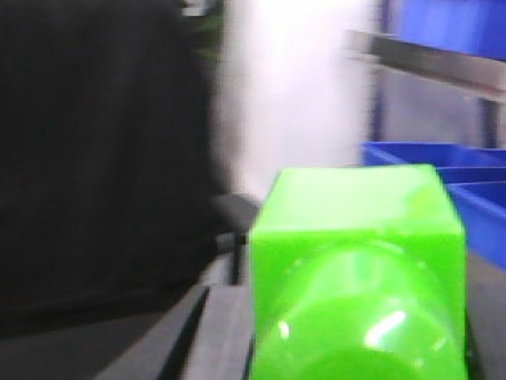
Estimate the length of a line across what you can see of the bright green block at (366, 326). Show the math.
Actual size ≈ 2.7 cm
Edges: (254, 326), (465, 326)
Apparent size = 465 - 254 = 211 px
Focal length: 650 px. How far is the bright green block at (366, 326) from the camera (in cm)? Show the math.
Distance from the camera = focal length * actual size / apparent size = 650 * 2.7 / 211 = 8.3 cm
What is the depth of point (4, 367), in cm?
112.9
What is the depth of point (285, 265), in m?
0.087
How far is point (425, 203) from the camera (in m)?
0.096
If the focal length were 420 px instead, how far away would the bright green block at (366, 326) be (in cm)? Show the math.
Distance from the camera = focal length * actual size / apparent size = 420 * 2.7 / 211 = 5.4 cm
